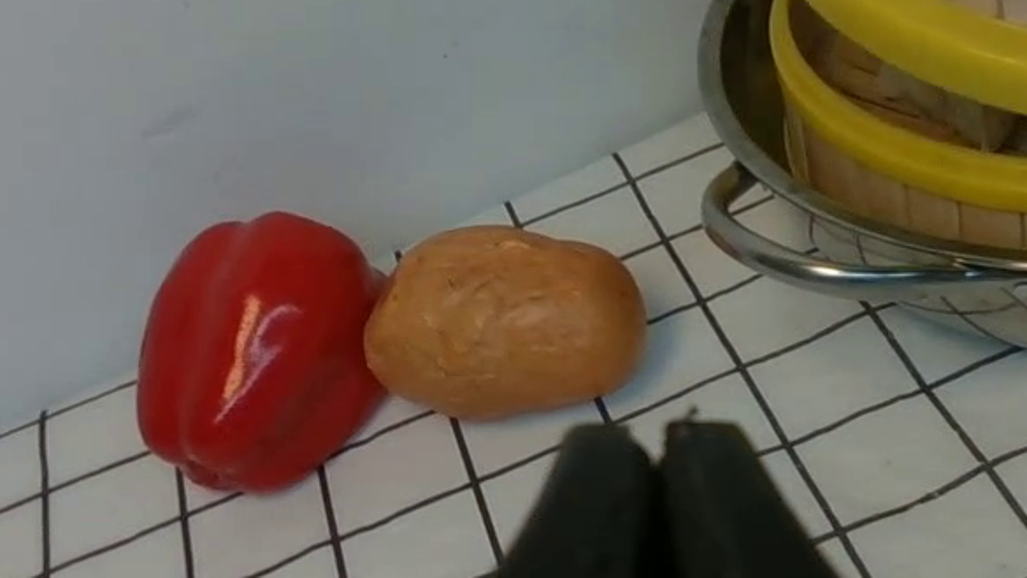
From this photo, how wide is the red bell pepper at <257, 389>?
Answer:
around 7.5 centimetres
